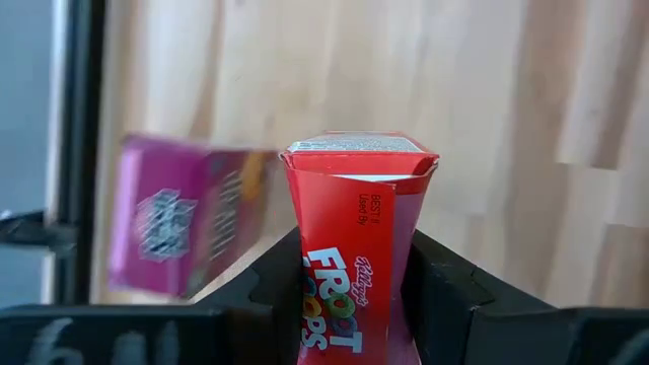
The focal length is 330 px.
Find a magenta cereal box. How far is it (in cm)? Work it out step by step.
Pixel: (193, 187)
Opposite edges: (182, 296), (199, 145)
Size in the image = √((199 - 182)² + (296 - 145)²) = 152 px
Physical size ≈ 7.0 cm
Distance from the camera = focal length · physical size / size in the image = 330 · 7.0 / 152 = 15.2 cm
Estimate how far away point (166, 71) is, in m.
0.264
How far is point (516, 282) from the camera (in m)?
0.257
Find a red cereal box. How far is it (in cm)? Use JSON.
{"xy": [359, 172], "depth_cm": 7.8}
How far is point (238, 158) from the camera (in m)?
0.179
